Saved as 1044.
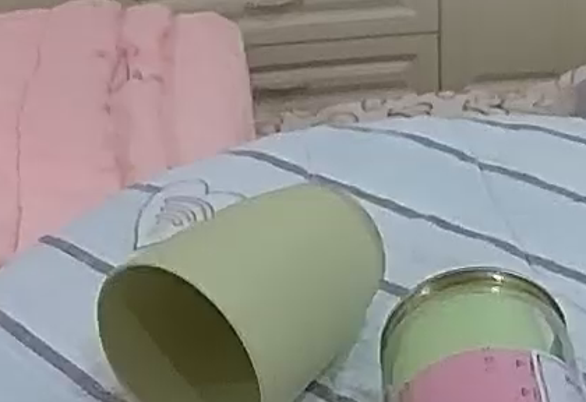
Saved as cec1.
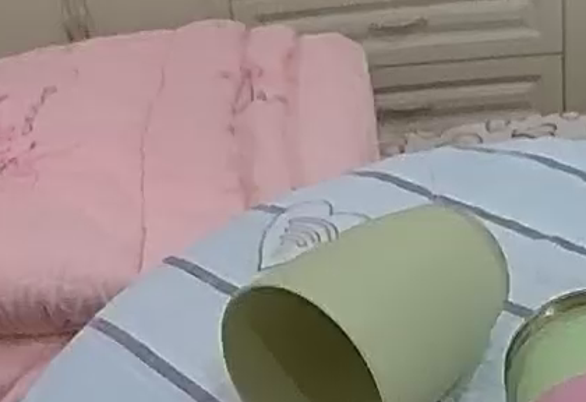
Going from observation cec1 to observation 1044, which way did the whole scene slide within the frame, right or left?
Left
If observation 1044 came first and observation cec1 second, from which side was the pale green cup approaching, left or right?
Left
